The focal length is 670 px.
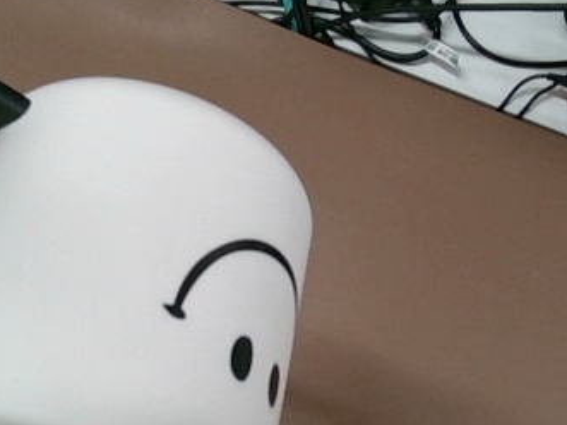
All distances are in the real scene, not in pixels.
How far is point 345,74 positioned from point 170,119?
399 mm

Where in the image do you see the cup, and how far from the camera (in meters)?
(88, 321), 0.108 meters

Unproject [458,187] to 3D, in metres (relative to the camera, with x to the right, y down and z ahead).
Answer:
(0.130, -0.018, 0.493)

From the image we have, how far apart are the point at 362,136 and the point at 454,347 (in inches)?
6.70

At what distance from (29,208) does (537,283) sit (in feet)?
1.385

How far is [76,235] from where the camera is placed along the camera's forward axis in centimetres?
11.7

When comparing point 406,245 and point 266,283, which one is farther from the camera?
point 406,245

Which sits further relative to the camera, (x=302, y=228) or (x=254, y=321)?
(x=302, y=228)

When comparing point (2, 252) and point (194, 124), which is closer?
point (2, 252)

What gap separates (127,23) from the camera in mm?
540

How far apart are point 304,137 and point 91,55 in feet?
0.598

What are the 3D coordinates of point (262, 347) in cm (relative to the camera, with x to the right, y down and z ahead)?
(-0.4, 2.6, 12.9)

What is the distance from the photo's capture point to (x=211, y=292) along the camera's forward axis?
0.122 m

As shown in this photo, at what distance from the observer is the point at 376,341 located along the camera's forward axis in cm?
46.3

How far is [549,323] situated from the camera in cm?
46.3

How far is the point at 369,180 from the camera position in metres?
0.497

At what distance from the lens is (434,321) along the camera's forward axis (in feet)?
1.530

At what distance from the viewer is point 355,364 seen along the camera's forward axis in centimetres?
45.9
